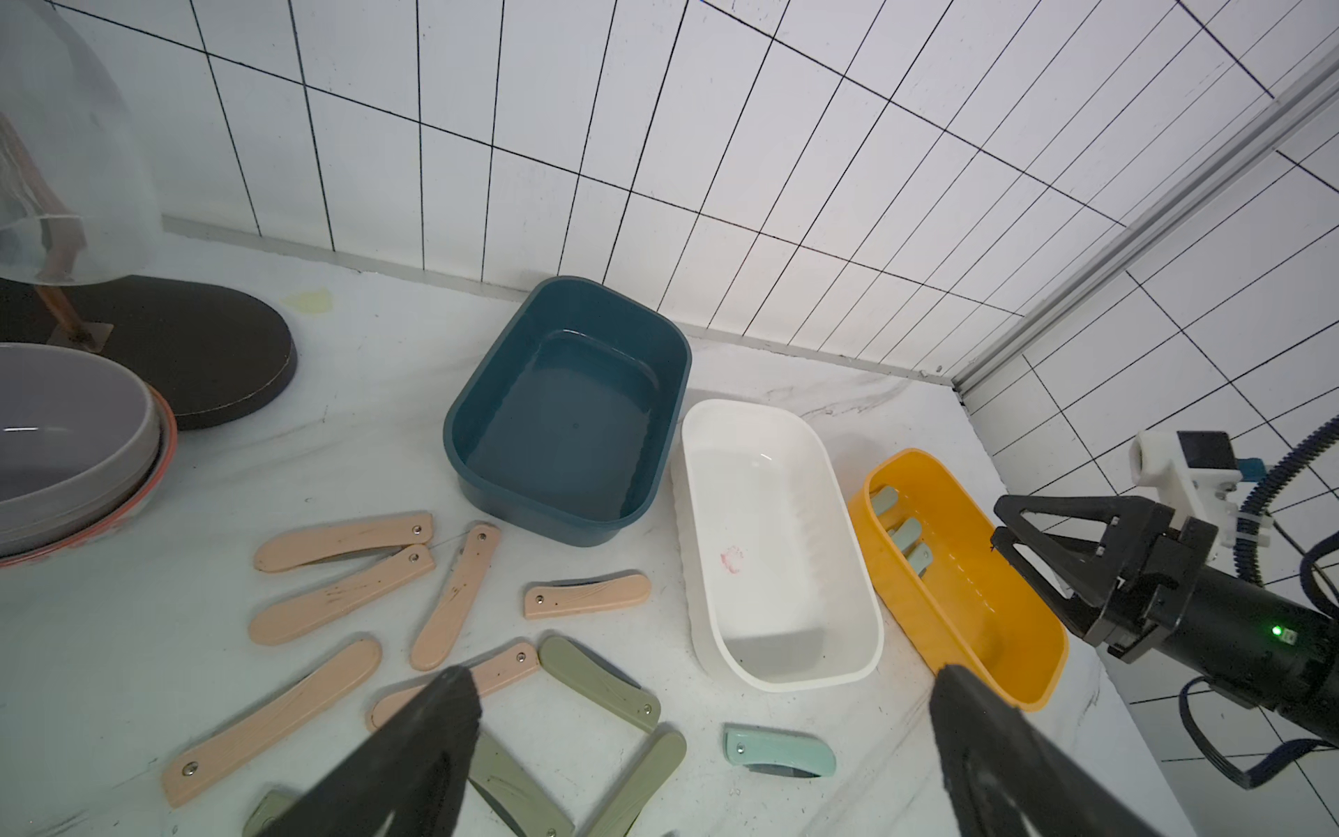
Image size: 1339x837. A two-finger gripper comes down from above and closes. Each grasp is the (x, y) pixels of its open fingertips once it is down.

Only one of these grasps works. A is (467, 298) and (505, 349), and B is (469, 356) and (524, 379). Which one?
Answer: B

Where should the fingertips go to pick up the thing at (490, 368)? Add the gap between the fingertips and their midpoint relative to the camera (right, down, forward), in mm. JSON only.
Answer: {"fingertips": [[478, 346], [533, 366]], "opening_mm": 49, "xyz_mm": [-169, -55, 424]}

